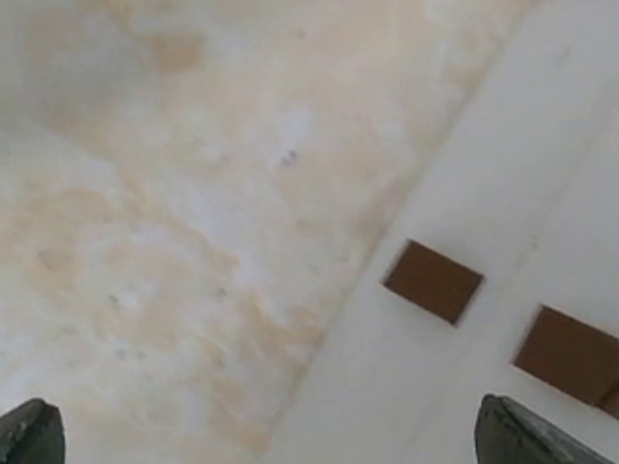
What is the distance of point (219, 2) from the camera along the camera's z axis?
0.292 metres

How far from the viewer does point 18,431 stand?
0.395ft

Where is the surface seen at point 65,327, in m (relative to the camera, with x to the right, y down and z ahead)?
(-0.085, 0.033, 0.293)

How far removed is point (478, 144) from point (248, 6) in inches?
3.98

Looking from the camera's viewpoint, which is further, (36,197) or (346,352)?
(346,352)

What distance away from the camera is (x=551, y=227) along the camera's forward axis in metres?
0.279

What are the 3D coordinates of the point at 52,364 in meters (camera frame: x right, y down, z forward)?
(-0.090, 0.047, 0.293)

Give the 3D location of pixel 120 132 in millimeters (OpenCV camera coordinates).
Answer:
(-63, -33, 287)

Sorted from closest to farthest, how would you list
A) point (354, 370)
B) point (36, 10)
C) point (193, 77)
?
point (36, 10) → point (193, 77) → point (354, 370)

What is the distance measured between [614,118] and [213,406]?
179 millimetres

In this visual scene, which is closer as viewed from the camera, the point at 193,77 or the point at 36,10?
the point at 36,10

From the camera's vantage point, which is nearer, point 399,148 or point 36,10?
point 36,10

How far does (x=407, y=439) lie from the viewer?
0.282 meters

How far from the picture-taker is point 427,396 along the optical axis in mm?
283

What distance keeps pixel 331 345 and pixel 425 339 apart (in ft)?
0.168

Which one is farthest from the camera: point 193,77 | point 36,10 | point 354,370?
point 354,370

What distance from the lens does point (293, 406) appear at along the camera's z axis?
339 millimetres

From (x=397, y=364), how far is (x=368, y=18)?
0.127m

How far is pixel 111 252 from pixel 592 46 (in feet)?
0.614

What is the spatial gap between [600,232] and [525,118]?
7.0cm

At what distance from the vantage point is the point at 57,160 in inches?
10.97

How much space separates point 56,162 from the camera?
0.279m

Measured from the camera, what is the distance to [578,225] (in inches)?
10.68
